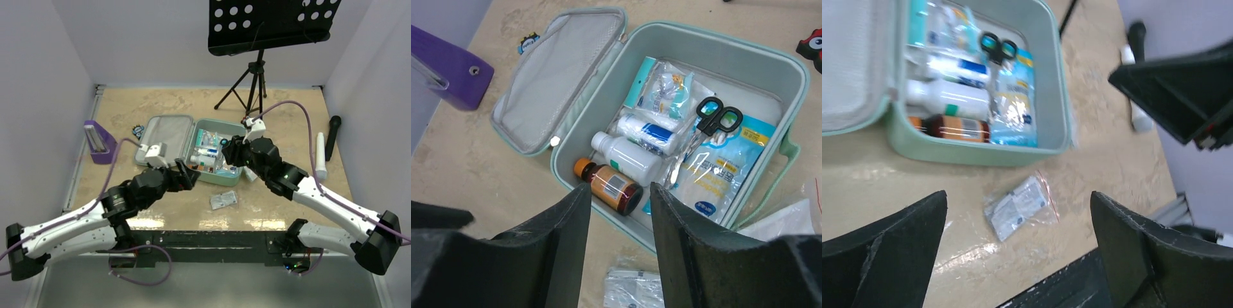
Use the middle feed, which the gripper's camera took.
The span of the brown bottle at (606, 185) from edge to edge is 4 cm.
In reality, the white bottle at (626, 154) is 4 cm wide.
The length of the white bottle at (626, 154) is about 11 cm.
